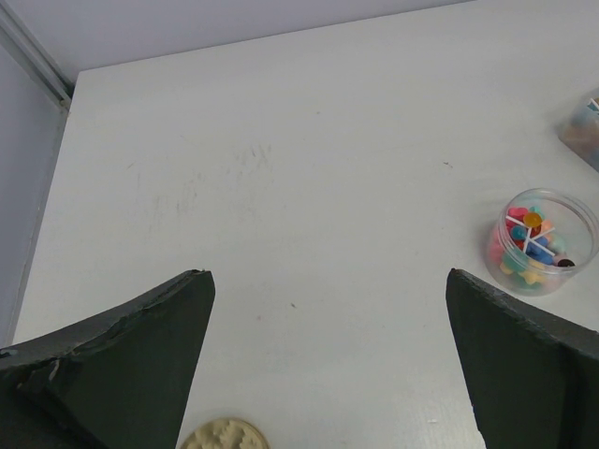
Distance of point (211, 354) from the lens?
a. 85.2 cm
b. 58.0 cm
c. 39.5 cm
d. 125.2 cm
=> c
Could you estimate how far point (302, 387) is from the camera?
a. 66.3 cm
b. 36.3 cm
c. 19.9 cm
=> b
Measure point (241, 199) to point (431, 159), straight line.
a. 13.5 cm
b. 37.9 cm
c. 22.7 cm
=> c
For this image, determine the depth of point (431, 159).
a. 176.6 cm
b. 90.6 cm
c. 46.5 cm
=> c
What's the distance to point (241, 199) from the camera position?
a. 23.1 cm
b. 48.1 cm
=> b
